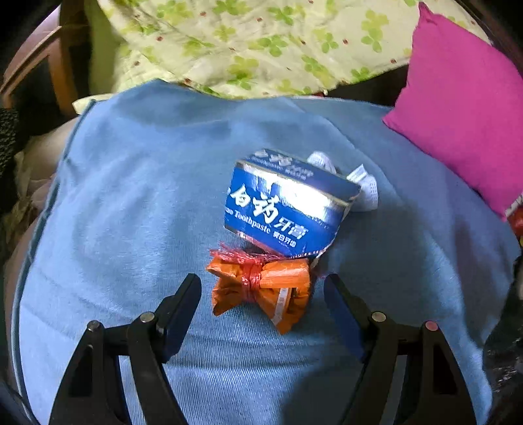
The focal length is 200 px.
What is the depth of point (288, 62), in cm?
48.4
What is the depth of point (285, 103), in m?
0.381
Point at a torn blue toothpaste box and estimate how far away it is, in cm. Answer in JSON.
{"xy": [287, 205], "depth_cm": 12.3}
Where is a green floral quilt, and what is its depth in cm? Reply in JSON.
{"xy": [216, 62], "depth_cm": 42.0}
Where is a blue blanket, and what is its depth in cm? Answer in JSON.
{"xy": [131, 219], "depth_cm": 17.5}
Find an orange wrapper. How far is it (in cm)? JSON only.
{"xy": [275, 282], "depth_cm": 11.0}
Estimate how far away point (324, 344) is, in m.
0.112
